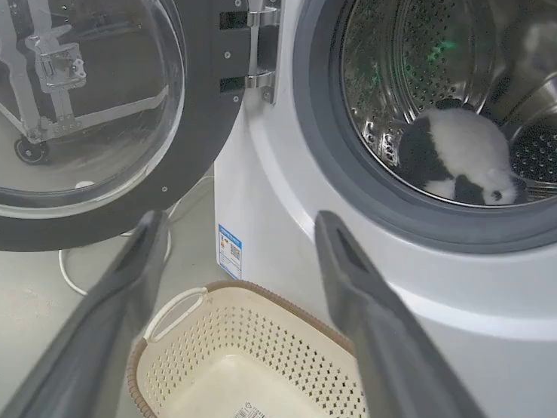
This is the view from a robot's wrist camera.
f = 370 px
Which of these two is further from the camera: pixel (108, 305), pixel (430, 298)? It's pixel (430, 298).
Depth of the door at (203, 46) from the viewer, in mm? Approximately 403 mm.
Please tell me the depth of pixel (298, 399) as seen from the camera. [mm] 580 mm, roughly.
